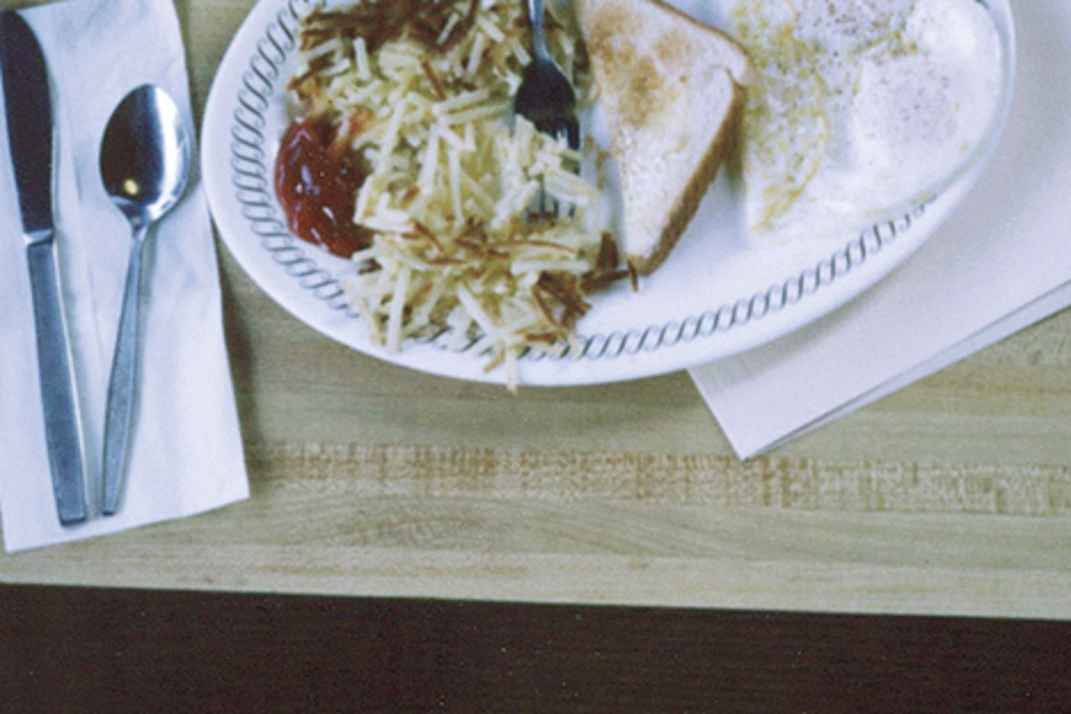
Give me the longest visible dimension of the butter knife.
It comes to about 21.1 cm.
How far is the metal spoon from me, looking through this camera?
The metal spoon sits about 63.9 cm away.
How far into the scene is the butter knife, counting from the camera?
It's about 64.2 cm away.
